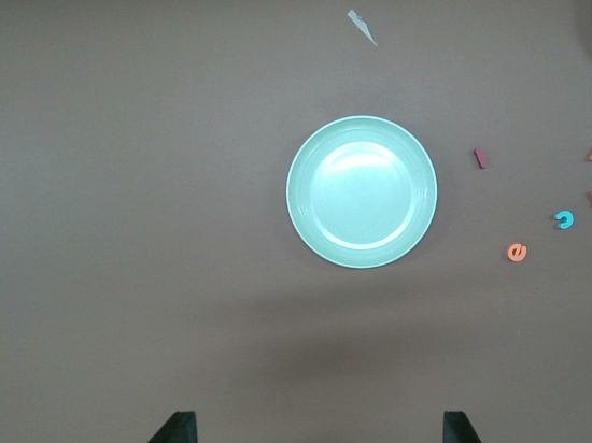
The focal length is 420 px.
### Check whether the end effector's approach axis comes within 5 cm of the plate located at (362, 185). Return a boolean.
false

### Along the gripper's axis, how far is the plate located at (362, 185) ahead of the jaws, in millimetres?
around 411 mm

